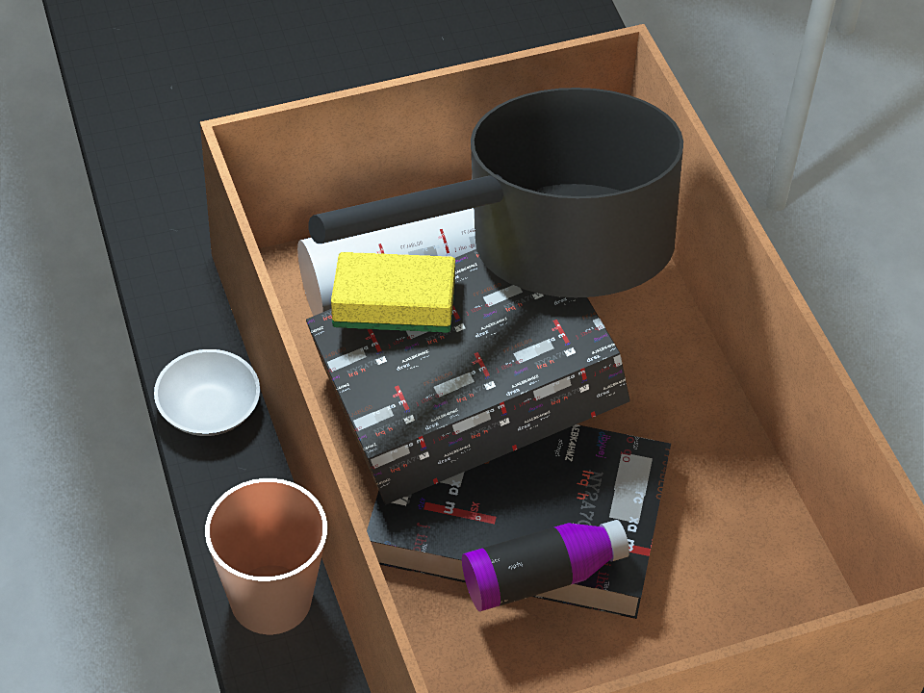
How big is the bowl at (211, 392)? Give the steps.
Real size: about 8.7 cm
Edges: (154, 392), (259, 392)
Apparent size = 259 - 154 = 105 px
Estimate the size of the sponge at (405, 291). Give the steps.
Real size: about 9.6 cm
Edges: (333, 289), (454, 294)
Apparent size = sqrt((454 - 333)^2 + (294 - 289)^2) = 121 px
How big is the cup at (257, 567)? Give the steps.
Real size: about 11.9 cm
Edges: (244, 626), (277, 479)
Apparent size = sqrt((277 - 244)^2 + (626 - 479)^2) = 151 px
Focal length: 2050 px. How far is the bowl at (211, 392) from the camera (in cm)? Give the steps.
Distance = focal length * real size / apparent size = 2050 * 8.7 / 105 = 169.9 cm
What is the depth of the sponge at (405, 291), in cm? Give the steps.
Distance = focal length * real size / apparent size = 2050 * 9.6 / 121 = 162.6 cm
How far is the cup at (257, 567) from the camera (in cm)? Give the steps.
Distance = focal length * real size / apparent size = 2050 * 11.9 / 151 = 161.6 cm
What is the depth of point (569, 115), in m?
1.718
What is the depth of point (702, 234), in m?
1.765
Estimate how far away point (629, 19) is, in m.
3.042
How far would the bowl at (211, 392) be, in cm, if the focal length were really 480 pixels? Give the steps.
Distance = focal length * real size / apparent size = 480 * 8.7 / 105 = 39.8 cm
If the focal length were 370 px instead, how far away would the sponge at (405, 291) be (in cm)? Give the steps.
Distance = focal length * real size / apparent size = 370 * 9.6 / 121 = 29.4 cm
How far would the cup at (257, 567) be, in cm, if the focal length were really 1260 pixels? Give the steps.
Distance = focal length * real size / apparent size = 1260 * 11.9 / 151 = 99.3 cm
